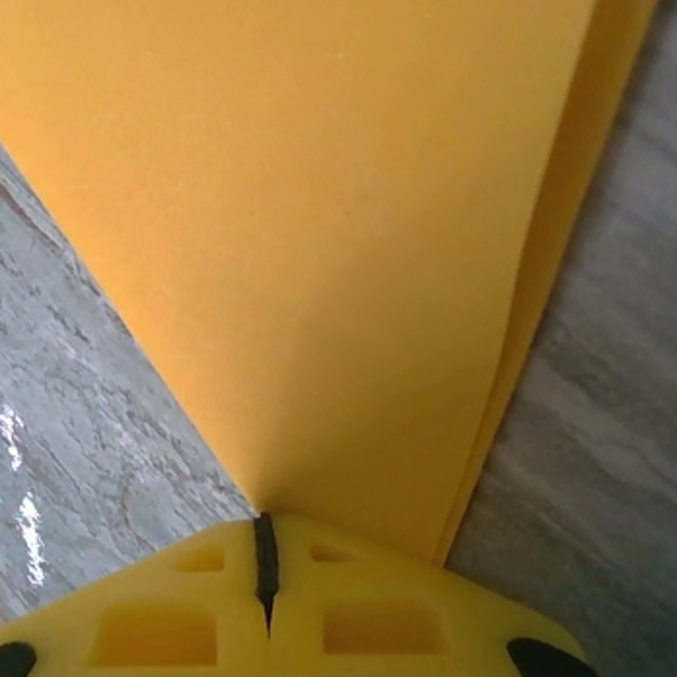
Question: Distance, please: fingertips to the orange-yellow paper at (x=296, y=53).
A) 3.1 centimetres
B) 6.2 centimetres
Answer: B

